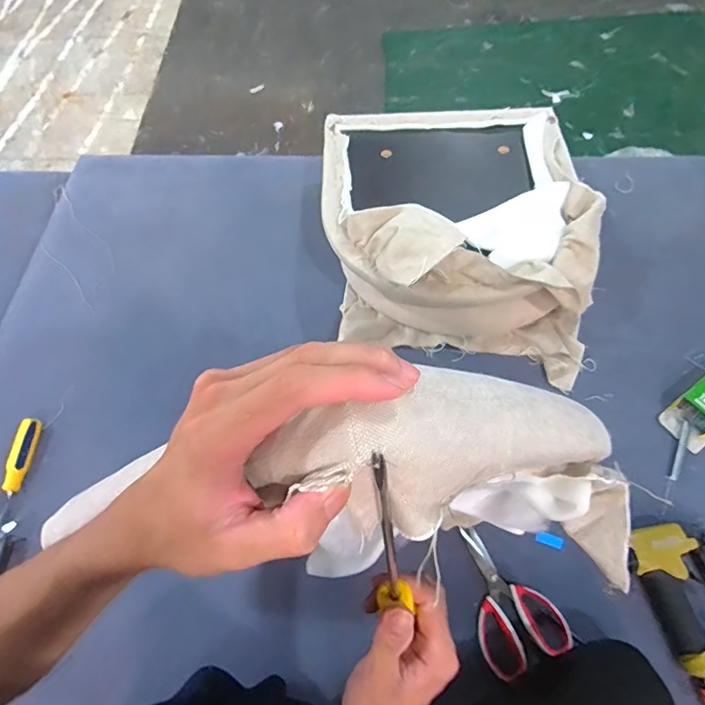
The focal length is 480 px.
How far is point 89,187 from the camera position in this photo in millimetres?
1066

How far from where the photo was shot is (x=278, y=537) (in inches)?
7.80

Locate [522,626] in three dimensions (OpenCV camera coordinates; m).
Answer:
(0.221, 0.356, 0.627)

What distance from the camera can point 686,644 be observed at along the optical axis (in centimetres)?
60.7

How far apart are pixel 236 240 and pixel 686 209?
0.92 m

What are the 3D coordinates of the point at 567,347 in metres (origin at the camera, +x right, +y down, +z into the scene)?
(0.369, -0.009, 0.829)

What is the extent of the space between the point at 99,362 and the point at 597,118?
255.0 cm

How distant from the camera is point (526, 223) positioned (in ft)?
2.59

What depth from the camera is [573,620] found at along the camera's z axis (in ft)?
2.06

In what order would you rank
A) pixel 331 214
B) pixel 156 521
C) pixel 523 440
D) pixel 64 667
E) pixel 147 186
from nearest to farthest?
pixel 156 521 → pixel 523 440 → pixel 64 667 → pixel 331 214 → pixel 147 186

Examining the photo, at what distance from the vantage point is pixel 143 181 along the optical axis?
1075 millimetres

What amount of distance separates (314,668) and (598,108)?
8.972ft

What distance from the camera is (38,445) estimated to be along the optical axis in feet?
2.50

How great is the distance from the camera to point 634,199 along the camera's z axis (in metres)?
1.01

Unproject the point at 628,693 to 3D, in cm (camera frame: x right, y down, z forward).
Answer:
(27.6, 34.1, 48.3)

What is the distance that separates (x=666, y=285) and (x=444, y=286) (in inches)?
18.72

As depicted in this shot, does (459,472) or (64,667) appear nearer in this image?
(459,472)

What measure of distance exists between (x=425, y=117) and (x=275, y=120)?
1.69 meters

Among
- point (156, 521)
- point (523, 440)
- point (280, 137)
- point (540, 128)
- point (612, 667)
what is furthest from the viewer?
point (280, 137)

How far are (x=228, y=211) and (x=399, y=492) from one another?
0.92 meters

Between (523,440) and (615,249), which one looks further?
(615,249)

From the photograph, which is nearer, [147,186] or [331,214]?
[331,214]

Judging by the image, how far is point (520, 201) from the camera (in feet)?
2.60
